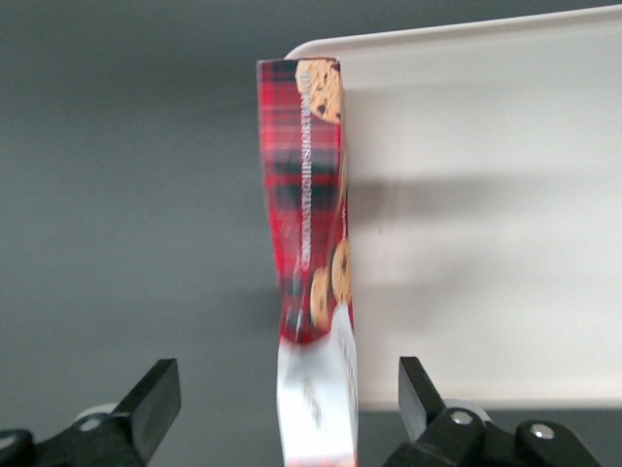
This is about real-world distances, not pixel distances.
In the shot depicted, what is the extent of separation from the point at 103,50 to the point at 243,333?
21.9cm

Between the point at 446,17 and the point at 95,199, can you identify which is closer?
the point at 446,17

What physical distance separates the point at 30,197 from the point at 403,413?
0.970ft

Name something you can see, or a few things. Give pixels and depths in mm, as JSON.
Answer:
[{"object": "tray", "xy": [486, 195], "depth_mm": 246}, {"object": "box", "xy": [309, 215], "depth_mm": 167}]

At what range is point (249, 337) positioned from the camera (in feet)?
0.92

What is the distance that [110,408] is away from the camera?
0.989 ft

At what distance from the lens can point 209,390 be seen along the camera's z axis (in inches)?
11.51

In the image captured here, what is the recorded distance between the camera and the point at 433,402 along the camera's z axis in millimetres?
113

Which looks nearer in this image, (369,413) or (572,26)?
(572,26)

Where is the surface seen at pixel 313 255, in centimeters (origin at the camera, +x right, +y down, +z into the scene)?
(0.0, 0.8, 17.1)

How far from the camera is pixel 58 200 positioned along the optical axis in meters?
0.28

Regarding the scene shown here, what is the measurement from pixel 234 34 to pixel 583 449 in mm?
263

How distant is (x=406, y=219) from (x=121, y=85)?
214 mm

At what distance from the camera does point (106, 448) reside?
0.09 m

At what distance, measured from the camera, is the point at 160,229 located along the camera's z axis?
27.2 centimetres

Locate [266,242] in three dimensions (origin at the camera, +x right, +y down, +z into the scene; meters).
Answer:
(-0.033, 0.003, 0.266)

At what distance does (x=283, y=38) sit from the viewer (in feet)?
0.78

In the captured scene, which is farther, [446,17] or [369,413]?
[369,413]
